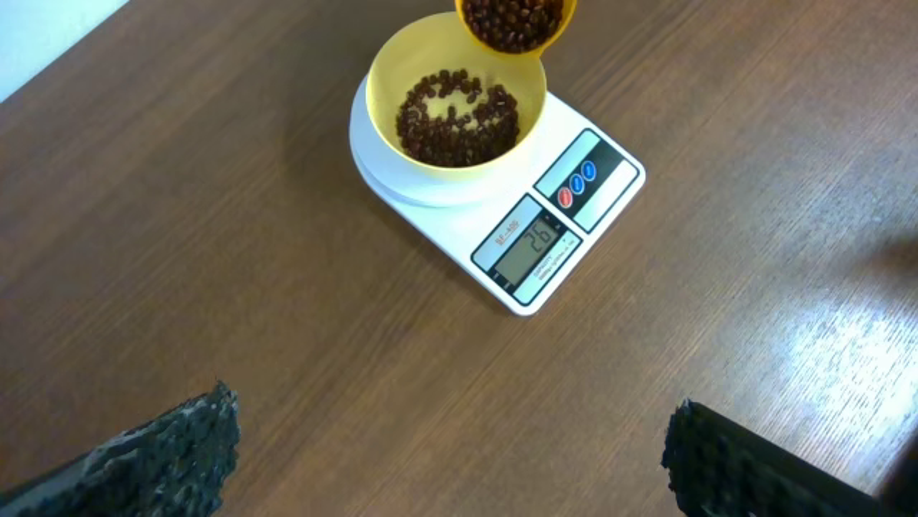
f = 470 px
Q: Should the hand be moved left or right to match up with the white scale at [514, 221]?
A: Right.
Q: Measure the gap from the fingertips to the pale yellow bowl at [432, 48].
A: 30.9 cm.
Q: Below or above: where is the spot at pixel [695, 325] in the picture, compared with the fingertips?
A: Above.
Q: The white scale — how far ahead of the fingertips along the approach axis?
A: 25.4 cm.
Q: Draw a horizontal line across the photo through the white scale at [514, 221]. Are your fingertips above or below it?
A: Below.
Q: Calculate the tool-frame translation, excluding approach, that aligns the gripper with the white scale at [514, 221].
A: Right by 4.0 cm, then down by 5.6 cm.
